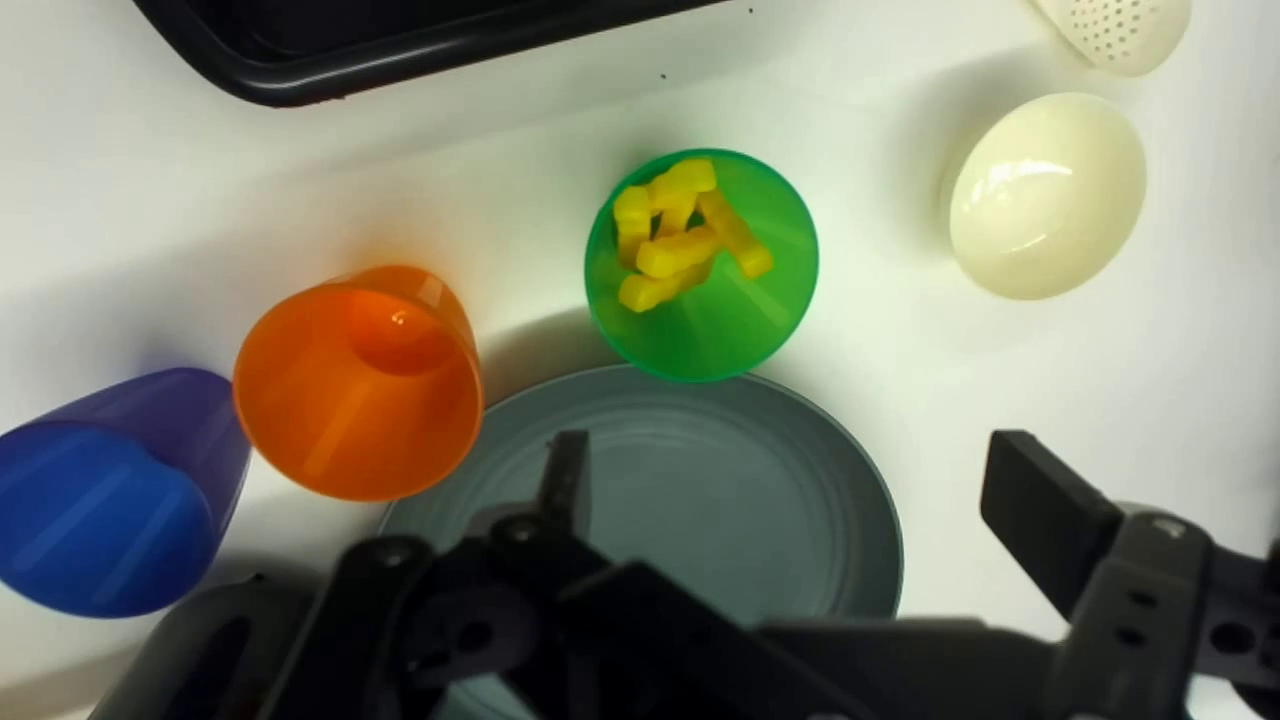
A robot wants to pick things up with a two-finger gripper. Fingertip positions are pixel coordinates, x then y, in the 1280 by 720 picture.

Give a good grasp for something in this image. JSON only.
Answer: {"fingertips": [[625, 368], [824, 234]]}

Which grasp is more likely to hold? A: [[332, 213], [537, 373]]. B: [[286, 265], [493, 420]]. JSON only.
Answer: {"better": "B", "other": "slips"}

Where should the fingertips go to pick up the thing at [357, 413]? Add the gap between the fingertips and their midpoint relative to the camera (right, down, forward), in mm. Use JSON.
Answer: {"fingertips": [[251, 314], [491, 417]], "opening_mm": 90, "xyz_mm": [-96, 3, 267]}

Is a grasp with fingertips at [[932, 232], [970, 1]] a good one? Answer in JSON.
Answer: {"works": false, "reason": "finger_hits_object"}

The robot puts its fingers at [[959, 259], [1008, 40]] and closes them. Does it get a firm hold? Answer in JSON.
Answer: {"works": false, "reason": "finger_hits_object"}

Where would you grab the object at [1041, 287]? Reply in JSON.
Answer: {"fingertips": [[976, 294], [1005, 85]]}

